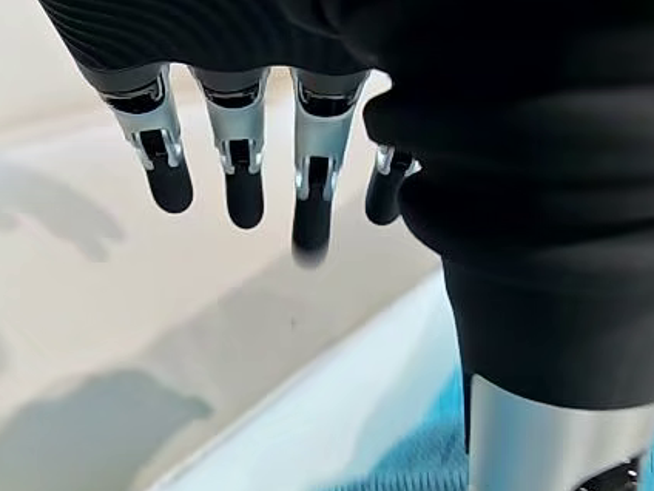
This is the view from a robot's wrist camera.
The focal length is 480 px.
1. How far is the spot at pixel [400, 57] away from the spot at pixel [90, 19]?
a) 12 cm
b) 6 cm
b)
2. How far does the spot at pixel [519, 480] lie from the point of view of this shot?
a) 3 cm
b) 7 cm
b)
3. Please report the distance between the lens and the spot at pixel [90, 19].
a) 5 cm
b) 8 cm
b)
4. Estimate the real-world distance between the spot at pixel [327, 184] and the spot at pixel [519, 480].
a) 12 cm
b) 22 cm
a)
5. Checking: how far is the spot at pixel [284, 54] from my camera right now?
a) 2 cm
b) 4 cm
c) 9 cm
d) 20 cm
c)
